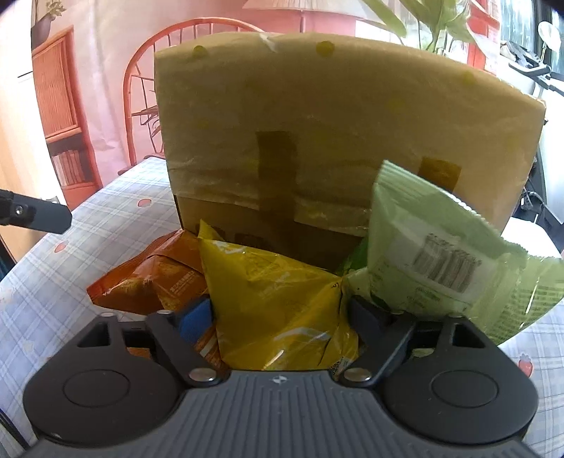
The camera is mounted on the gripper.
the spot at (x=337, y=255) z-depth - 21.7 cm
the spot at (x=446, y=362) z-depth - 5.3 cm
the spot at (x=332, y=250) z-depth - 21.5 cm
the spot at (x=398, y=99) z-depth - 12.9 cm
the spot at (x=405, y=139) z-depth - 14.4 cm
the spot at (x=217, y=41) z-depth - 13.8 cm
